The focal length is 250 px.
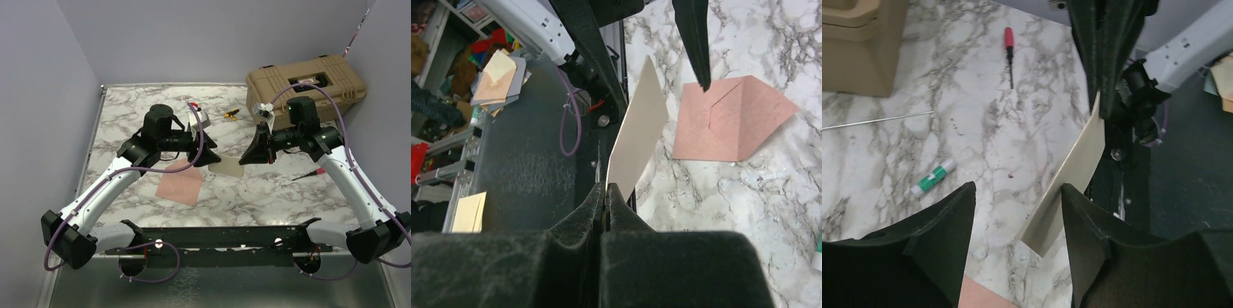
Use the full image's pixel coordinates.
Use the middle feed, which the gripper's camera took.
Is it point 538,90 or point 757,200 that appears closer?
point 757,200

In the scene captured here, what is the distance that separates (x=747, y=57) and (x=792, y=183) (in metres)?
0.249

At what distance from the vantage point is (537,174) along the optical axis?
2.024 ft

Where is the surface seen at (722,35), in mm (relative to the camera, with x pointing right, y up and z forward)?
(213, 247, 513)

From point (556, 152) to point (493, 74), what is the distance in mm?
449

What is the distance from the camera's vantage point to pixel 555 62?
49.0 cm

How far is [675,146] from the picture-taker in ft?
1.543

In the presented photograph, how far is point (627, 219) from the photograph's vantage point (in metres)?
0.089

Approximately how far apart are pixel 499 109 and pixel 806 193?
81.2 centimetres

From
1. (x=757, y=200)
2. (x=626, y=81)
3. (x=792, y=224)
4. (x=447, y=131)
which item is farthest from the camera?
(x=447, y=131)

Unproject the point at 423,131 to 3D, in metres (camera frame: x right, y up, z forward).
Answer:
(-1.599, 0.202, 2.039)

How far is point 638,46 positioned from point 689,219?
43.3 centimetres

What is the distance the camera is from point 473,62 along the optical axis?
2258 millimetres

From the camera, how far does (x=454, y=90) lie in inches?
84.24

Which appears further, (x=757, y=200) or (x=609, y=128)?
(x=609, y=128)

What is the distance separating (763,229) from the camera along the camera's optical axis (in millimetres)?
358

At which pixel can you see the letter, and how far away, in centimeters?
(639, 128), 17.1 centimeters

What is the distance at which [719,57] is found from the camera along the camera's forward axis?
1.631ft
